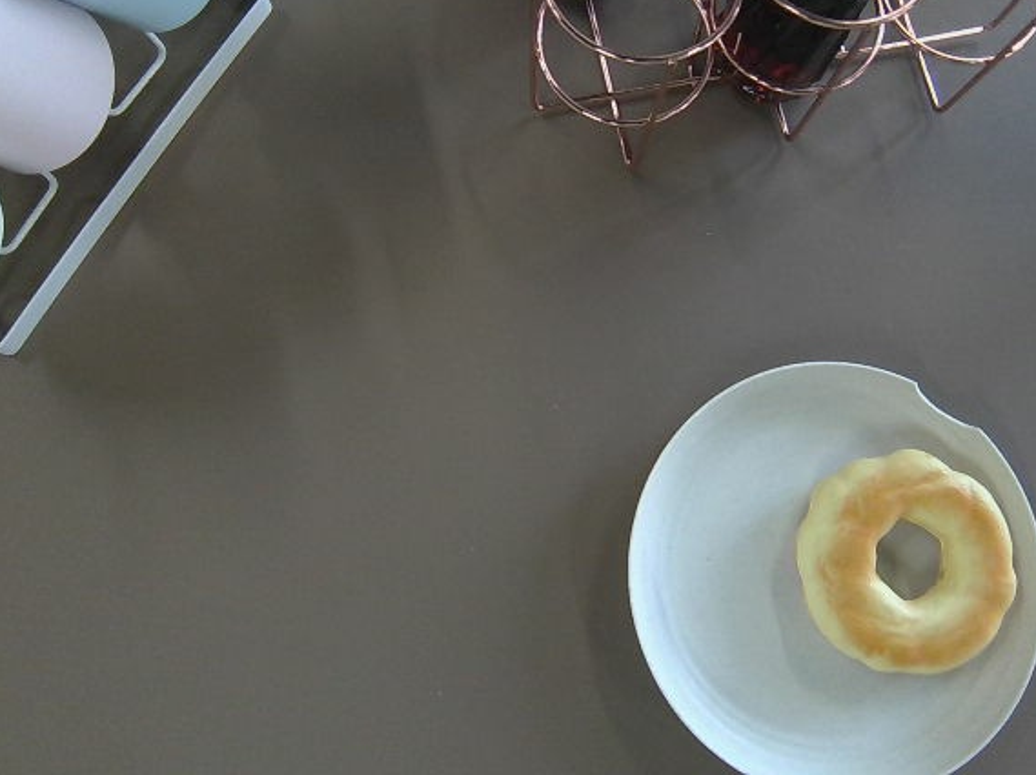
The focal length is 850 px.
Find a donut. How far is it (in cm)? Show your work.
Pixel: (929, 634)
Edges: (883, 458), (930, 673)
Size in the image = sqrt((930 - 883)**2 + (673 - 458)**2) = 220 px
True size ~ 10.0 cm
Distance from the camera = focal length * true size / size in the image = 850 * 10.0 / 220 = 38.6 cm
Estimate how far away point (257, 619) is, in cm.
39.7
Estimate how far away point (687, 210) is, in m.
0.451
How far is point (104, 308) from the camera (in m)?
0.420
